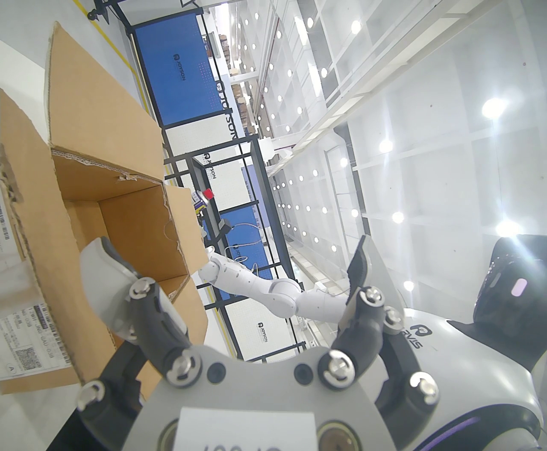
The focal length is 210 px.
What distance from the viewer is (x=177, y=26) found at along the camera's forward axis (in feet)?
8.956

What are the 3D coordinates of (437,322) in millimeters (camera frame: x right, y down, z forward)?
(351, 185, 385)

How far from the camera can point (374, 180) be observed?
14.726ft

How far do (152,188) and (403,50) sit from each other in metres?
4.109

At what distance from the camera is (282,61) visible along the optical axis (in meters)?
4.886

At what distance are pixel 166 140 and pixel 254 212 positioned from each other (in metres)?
1.650

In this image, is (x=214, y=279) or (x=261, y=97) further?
(x=261, y=97)

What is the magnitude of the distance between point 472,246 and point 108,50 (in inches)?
222.61

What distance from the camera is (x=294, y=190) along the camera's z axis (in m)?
7.059

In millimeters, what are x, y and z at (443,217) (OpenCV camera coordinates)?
(3179, -210, 3417)

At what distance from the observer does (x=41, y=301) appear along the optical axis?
180 millimetres

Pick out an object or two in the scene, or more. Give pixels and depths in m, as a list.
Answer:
- box (107,141): 0.258 m

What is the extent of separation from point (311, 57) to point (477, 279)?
5.293 m

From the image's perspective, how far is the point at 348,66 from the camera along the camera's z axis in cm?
386.1

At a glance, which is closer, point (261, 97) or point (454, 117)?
point (454, 117)

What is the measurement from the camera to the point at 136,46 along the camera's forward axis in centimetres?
273.3

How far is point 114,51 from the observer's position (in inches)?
84.62

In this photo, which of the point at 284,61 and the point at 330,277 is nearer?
the point at 284,61
